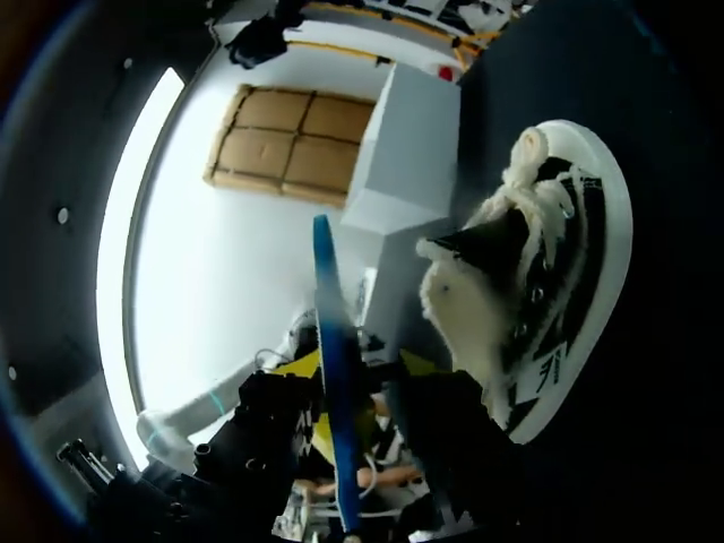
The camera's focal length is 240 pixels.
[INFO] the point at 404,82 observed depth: 33 centimeters.
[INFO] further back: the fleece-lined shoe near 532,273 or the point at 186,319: The point at 186,319.
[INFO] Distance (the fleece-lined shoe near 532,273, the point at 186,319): 190 centimeters.
